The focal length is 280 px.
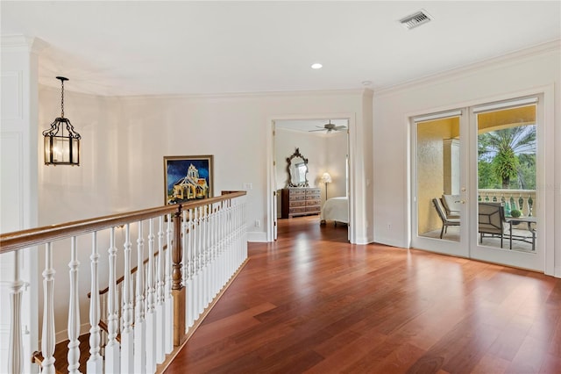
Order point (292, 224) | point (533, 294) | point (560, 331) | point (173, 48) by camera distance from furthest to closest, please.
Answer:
point (292, 224) → point (173, 48) → point (533, 294) → point (560, 331)

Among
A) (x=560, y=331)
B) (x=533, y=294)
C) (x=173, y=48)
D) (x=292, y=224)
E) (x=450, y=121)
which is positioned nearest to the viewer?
(x=560, y=331)

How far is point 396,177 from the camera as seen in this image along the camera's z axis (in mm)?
4898

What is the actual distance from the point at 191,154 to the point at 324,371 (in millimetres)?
4567

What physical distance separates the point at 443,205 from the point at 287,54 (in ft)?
11.0

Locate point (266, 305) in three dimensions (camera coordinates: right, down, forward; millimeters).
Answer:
(-128, 1123, 2648)

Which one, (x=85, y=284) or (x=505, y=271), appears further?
(x=85, y=284)

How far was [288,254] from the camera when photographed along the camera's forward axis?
4.46m

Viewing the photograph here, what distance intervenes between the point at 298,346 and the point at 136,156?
489 cm

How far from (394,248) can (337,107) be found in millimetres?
2669

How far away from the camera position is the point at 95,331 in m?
1.32

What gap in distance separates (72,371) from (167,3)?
2835mm

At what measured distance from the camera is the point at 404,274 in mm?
3488

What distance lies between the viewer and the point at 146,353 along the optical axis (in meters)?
1.69

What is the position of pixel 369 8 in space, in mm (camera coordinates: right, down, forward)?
(841, -1686, 2648)

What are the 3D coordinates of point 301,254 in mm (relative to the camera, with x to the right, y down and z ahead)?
(327, 1065, 4449)

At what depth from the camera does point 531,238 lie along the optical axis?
3609mm

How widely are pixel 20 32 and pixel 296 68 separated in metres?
3.22

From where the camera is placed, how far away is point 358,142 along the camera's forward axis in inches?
200

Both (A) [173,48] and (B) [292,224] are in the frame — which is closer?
(A) [173,48]

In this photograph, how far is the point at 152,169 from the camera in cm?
550

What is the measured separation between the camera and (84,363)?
3.24 meters

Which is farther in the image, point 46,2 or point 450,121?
point 450,121
